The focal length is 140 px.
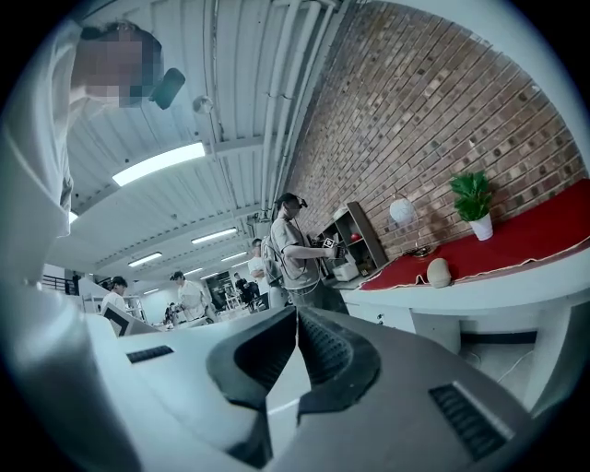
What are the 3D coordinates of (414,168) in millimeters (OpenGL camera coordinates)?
(720, 420, -655)

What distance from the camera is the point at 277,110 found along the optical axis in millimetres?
1257

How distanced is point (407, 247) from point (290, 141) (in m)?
1.817

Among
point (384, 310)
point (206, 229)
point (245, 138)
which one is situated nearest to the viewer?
point (384, 310)

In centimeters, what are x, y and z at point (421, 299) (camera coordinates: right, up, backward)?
(39.3, -19.6, -33.0)

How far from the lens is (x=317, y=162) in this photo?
151.0 cm

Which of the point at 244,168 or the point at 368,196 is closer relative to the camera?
the point at 368,196

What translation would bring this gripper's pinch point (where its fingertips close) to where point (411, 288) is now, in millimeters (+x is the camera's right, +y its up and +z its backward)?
(437, -139, -313)

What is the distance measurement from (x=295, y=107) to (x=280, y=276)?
1.815 meters

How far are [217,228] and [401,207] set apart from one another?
156.83 inches

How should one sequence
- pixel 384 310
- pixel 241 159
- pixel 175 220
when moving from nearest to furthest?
pixel 384 310 → pixel 241 159 → pixel 175 220

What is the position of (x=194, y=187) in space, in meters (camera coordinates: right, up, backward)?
(-1.825, 0.886, -2.120)

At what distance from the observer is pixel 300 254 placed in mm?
994

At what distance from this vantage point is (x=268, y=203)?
3057 millimetres

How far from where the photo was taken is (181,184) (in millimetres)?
1895

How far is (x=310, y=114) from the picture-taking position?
50.77 inches

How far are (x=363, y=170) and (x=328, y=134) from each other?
0.557 meters

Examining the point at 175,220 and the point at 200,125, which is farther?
the point at 175,220

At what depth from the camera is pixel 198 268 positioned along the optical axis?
397.1 cm

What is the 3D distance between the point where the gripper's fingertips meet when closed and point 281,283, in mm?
1163

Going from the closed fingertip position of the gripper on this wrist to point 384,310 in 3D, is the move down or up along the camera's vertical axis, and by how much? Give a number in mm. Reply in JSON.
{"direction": "down", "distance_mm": 275}

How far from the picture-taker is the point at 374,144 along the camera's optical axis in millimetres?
831

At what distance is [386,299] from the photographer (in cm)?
46.6

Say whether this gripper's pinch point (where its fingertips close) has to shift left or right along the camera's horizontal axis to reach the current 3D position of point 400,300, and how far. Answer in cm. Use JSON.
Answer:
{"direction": "right", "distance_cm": 37.5}

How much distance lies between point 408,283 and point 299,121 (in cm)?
191.3

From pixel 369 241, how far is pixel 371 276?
30.7 cm

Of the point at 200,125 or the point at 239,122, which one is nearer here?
the point at 200,125
